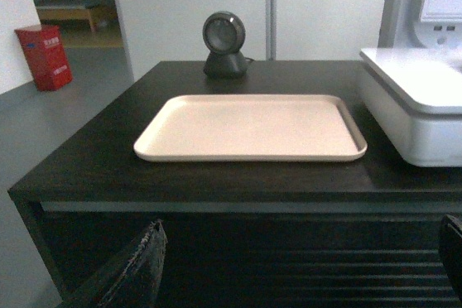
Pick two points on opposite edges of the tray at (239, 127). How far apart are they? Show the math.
Actual span ≈ 29.9 cm
Edge pixels: (146, 127), (357, 127)
Span in the image = 357 − 146 = 211 px
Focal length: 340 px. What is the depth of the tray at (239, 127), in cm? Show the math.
Distance = focal length × actual span ÷ span in the image = 340 × 29.9 ÷ 211 = 48.2 cm
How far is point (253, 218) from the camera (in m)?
0.376
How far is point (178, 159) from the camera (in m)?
0.413
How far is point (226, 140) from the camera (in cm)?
46.5
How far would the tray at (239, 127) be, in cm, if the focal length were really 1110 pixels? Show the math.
Distance = focal length × actual span ÷ span in the image = 1110 × 29.9 ÷ 211 = 157.3 cm
